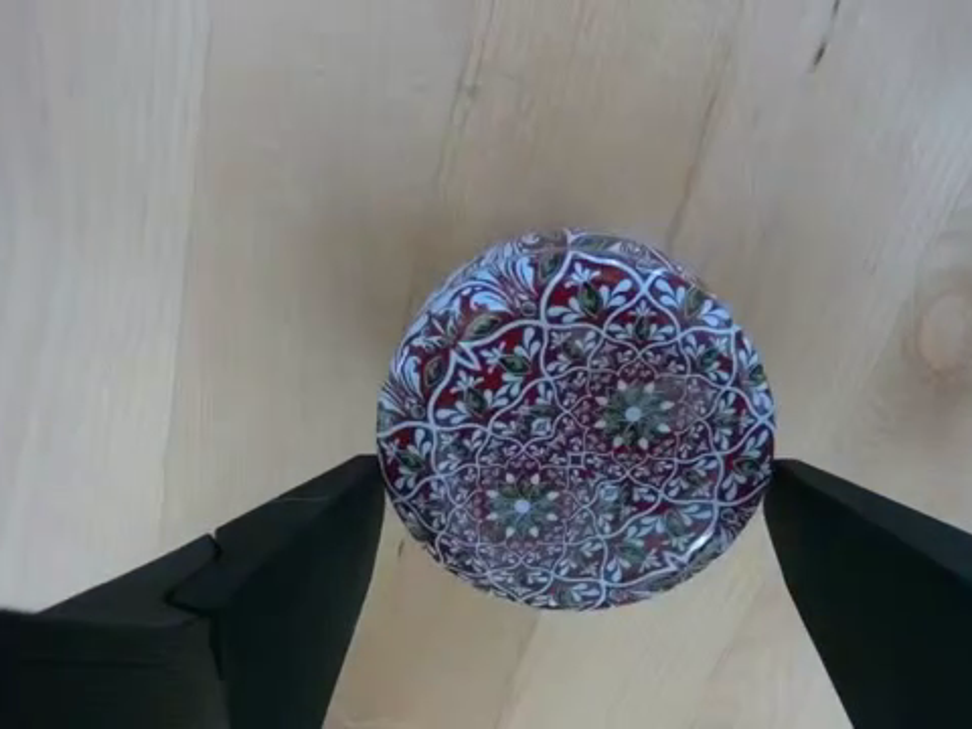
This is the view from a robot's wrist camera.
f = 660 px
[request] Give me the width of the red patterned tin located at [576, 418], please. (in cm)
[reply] Probably around 6.1 centimetres.
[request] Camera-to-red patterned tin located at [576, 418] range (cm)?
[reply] Maybe 9.7 centimetres.
